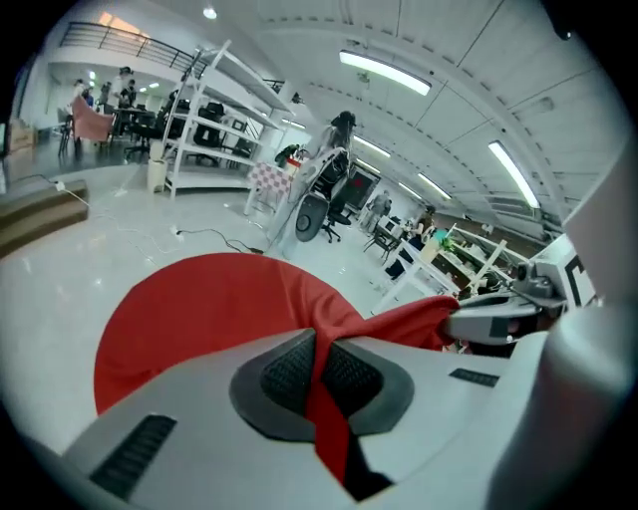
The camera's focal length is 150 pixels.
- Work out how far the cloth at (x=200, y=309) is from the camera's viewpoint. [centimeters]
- 20 cm.
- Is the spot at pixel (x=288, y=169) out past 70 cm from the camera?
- Yes.
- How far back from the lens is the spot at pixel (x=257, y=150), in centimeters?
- 261 cm.
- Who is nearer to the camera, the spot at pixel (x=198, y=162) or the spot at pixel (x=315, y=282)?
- The spot at pixel (x=315, y=282).
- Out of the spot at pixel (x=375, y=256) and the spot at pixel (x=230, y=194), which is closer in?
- The spot at pixel (x=230, y=194).
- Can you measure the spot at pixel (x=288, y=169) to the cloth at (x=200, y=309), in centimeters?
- 189 cm.
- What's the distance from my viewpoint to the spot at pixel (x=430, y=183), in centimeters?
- 338 cm.
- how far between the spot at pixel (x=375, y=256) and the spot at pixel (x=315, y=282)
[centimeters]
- 318 cm.
